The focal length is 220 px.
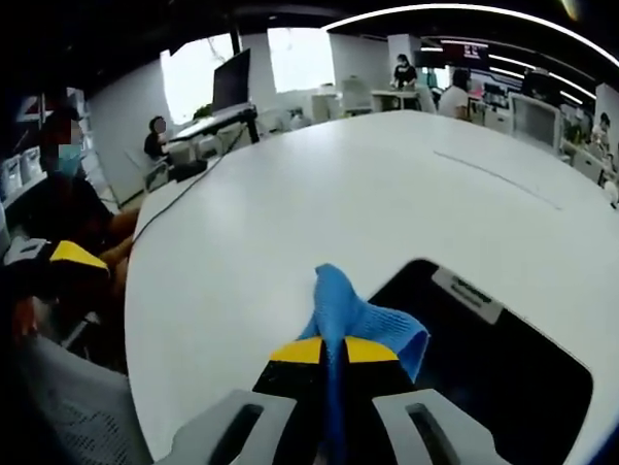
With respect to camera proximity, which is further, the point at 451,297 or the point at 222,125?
the point at 222,125

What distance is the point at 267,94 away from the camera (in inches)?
162.65

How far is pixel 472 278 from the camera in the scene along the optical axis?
5.56 inches

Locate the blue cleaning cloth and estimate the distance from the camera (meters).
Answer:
[365,321], 0.112 meters

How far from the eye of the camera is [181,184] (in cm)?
46.5

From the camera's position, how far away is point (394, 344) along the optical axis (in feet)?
0.305

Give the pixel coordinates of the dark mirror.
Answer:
[494,365]

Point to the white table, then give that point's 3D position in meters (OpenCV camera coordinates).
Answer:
(289, 227), at (-0.021, -0.006, 0.238)

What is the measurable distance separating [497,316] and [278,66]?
17.976ft

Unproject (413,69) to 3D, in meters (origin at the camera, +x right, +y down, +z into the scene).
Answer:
(1.915, -3.159, 2.947)

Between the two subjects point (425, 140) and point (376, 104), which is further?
point (376, 104)

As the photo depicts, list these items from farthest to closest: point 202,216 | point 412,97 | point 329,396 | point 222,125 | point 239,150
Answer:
point 412,97
point 222,125
point 239,150
point 202,216
point 329,396

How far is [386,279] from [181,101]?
4855 millimetres

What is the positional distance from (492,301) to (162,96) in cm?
509.8

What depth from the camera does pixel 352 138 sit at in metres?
0.498

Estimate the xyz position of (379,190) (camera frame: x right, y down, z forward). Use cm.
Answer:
(9.2, -5.6, 27.4)

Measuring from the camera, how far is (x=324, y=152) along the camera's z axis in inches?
17.07

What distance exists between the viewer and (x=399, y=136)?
1.600ft

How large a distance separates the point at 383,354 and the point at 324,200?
0.699 feet

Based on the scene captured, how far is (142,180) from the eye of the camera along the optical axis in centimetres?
177.0
